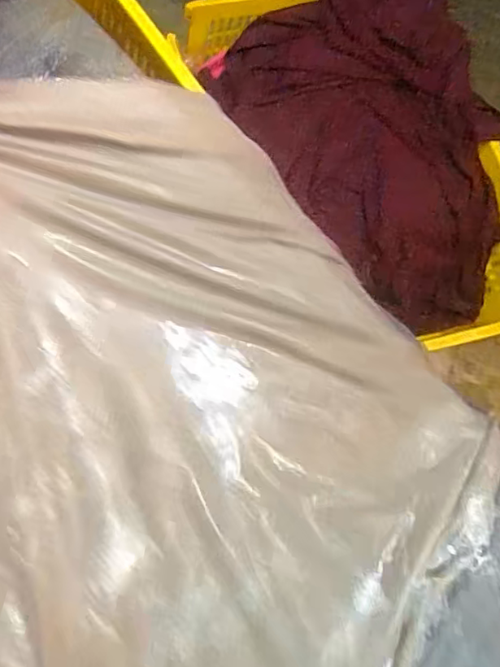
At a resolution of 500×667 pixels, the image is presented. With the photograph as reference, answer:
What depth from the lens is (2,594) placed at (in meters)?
0.434

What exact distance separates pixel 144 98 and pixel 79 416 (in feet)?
0.933

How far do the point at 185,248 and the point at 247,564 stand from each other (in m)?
0.230

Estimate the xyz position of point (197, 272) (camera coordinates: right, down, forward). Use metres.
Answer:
(-0.046, -0.056, 0.483)

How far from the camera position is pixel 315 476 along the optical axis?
491 millimetres

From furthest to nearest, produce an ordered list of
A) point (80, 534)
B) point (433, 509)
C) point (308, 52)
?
point (308, 52)
point (433, 509)
point (80, 534)

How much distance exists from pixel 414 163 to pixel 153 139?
0.610 metres

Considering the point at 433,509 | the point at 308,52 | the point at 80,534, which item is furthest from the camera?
the point at 308,52

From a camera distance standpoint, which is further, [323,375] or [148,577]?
[323,375]

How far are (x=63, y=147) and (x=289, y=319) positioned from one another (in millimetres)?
243

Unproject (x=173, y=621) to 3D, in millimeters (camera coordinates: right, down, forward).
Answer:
(-61, 181, 451)

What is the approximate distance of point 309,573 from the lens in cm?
47.2

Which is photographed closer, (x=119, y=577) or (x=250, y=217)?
(x=119, y=577)

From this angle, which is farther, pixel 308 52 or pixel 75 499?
pixel 308 52

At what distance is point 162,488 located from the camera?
0.461m

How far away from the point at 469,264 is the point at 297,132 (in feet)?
1.164

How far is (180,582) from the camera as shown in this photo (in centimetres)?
45.4

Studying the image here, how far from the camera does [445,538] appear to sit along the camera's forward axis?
0.491 meters

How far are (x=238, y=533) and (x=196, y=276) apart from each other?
186 mm

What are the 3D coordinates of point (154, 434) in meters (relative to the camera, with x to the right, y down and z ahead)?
(-0.079, 0.069, 0.465)

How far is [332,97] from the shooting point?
36.62 inches

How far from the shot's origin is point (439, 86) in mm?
924

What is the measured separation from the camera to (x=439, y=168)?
969mm
